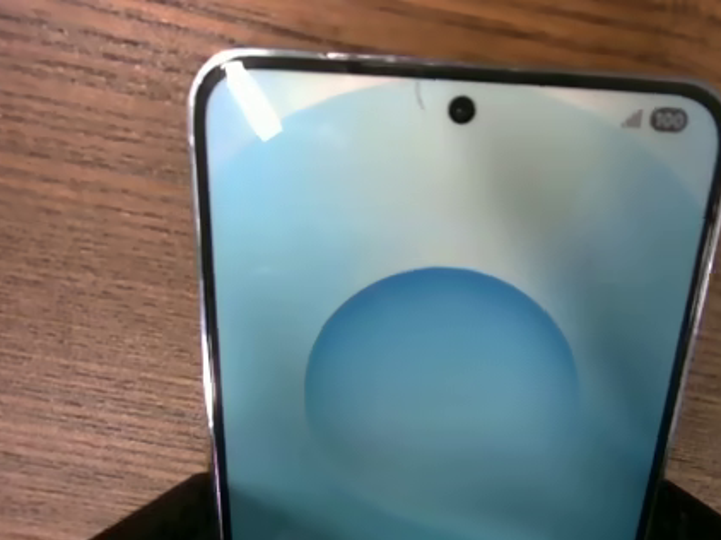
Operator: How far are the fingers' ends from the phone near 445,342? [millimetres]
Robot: 33 mm
